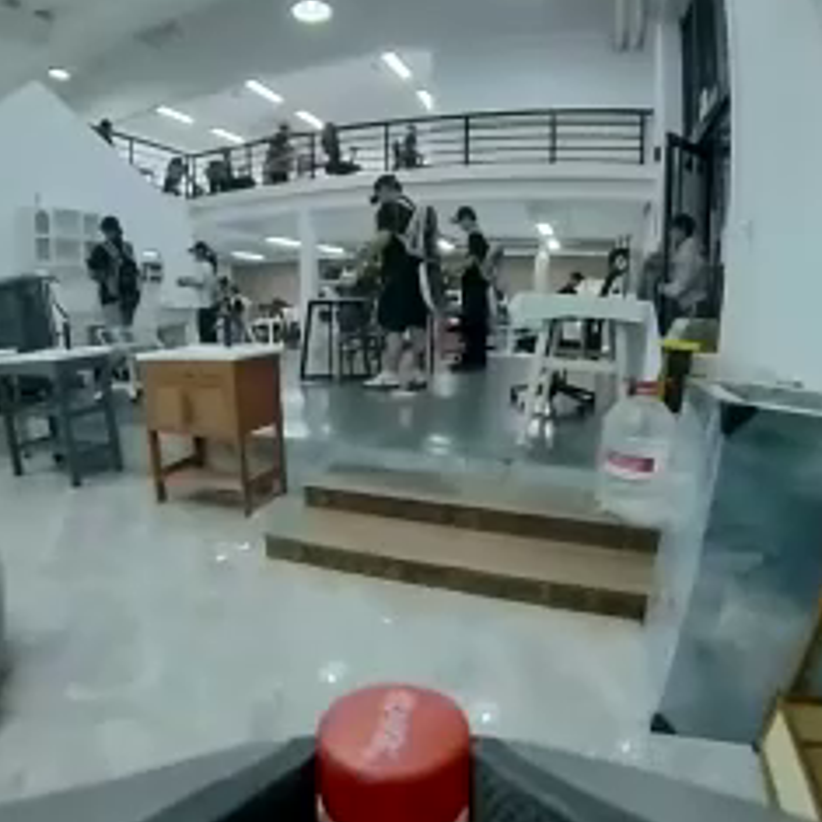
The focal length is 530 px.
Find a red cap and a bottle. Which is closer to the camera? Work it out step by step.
Red cap: pixel (390, 743), depth ≈ 10.1 cm
Bottle: pixel (638, 431), depth ≈ 189.9 cm
Depths: 10.1 < 189.9
Closer: red cap
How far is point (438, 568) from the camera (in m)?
1.859
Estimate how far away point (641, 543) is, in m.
1.911
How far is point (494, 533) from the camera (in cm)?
210.5
